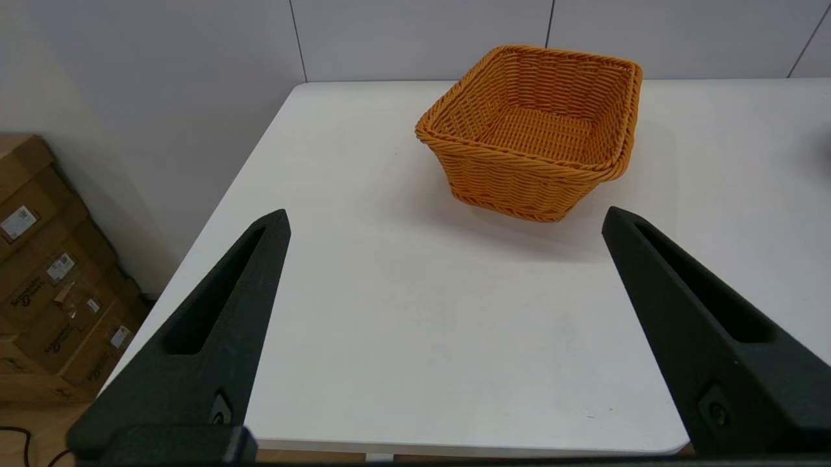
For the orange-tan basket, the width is 200 mm.
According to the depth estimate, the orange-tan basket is 557 mm from the camera.
